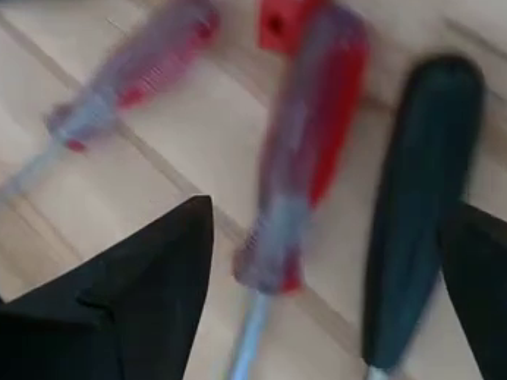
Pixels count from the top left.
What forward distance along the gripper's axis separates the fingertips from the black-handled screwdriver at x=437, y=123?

41 millimeters.

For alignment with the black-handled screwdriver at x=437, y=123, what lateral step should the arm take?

Right: 37 millimeters.

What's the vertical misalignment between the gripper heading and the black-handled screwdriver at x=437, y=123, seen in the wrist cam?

Up: 7 millimeters.

